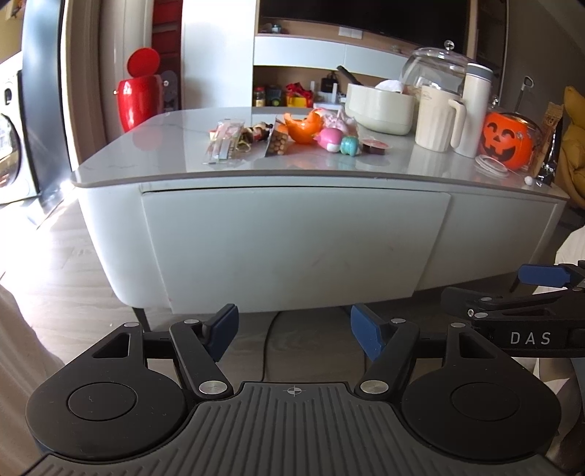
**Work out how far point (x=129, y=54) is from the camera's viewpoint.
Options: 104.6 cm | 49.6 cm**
104.6 cm

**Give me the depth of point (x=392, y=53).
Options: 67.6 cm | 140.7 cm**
140.7 cm

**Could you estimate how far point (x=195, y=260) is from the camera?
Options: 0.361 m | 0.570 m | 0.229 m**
0.361 m

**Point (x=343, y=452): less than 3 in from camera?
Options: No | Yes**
Yes

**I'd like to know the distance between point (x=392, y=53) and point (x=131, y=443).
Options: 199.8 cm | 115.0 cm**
199.8 cm

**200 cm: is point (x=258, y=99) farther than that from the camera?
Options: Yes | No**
No

